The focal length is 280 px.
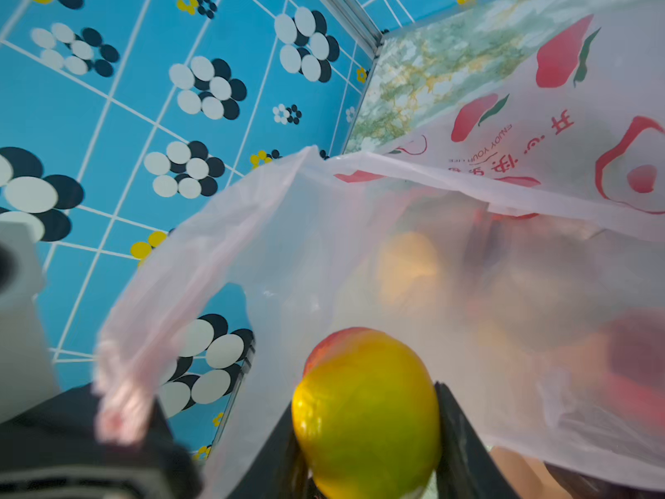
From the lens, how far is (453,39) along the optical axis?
44.0 centimetres

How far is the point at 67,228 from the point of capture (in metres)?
0.470

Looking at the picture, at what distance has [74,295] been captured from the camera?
496 millimetres

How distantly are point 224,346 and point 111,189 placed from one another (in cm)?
35.5

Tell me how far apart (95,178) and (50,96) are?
0.343 feet

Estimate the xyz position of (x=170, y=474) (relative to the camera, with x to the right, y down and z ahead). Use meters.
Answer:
(-0.046, 0.061, 0.089)

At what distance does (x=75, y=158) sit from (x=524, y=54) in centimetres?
65.0

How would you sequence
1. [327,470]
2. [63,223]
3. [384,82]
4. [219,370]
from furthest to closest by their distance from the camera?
[219,370] → [384,82] → [63,223] → [327,470]

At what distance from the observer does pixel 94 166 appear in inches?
18.40

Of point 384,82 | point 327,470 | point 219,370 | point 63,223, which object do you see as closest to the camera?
point 327,470

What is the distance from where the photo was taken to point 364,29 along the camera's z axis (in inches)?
24.38

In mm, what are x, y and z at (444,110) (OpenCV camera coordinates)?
(180, -208, 420)

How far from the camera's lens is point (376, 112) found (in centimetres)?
55.1

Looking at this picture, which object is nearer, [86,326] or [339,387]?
[339,387]

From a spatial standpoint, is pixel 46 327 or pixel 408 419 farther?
pixel 46 327

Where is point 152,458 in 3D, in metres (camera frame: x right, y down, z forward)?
(-0.051, 0.057, 0.090)

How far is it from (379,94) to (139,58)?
40.3cm

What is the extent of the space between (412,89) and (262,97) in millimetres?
293

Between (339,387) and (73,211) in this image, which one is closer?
(339,387)

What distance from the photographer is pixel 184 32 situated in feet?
1.571

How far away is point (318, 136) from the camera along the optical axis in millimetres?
651

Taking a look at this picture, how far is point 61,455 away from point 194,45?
1.849 feet

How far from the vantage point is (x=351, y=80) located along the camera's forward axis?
0.662 metres
